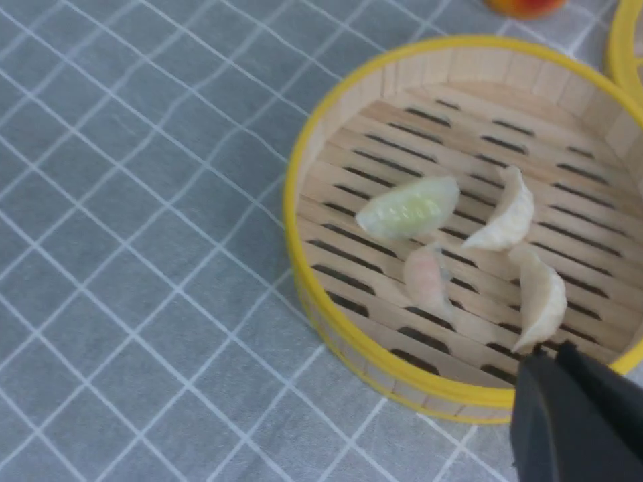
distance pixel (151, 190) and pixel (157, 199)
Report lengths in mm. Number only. 8
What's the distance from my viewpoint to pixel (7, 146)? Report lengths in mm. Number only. 449
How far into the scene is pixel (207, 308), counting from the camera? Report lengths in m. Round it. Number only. 0.39
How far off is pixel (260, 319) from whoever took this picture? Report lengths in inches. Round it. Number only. 15
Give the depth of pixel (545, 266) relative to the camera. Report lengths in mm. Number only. 340
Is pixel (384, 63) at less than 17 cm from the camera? no
